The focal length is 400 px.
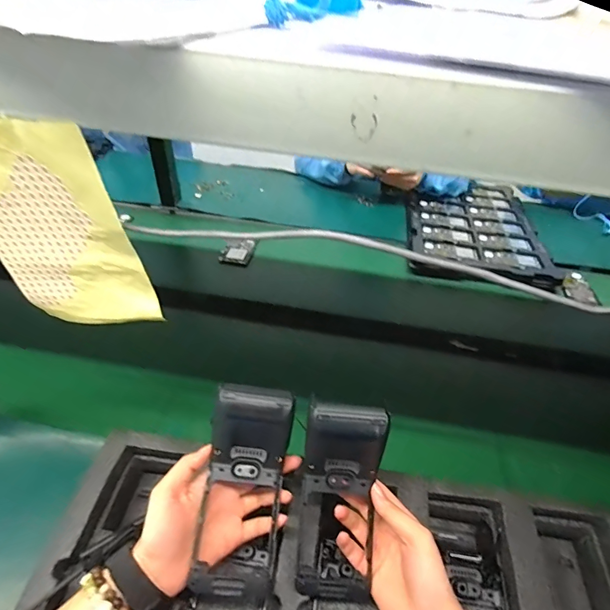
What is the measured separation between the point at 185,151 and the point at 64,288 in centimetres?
122.4

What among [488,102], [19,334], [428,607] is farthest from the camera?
[19,334]

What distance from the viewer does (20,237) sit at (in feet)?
1.12

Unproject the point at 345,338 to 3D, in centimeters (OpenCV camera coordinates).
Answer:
(8.5, 7.3, 83.2)

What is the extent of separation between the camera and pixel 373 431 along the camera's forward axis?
35.0cm

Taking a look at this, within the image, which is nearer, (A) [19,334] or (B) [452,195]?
(A) [19,334]

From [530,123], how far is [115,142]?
1.43 meters

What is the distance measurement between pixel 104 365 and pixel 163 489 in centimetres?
41.4

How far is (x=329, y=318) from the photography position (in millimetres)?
833

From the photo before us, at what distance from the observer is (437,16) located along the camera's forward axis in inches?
16.56

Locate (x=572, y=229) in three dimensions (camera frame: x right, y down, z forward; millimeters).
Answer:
(770, -210, 1154)

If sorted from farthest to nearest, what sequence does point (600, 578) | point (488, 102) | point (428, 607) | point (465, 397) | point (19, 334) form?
1. point (19, 334)
2. point (465, 397)
3. point (600, 578)
4. point (428, 607)
5. point (488, 102)

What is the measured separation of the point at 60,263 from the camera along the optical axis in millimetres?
353

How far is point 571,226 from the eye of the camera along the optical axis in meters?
1.16

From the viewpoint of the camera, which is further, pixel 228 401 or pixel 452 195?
pixel 452 195

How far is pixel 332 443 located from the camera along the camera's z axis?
0.36m

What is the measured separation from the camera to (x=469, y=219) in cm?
109.3

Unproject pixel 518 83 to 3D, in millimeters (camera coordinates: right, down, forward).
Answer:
(107, -110, 208)

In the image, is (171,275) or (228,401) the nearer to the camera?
(228,401)

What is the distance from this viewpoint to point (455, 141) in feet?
0.76

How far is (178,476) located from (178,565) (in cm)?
7.3

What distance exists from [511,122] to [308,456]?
30.2 cm

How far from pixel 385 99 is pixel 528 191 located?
3.996 ft
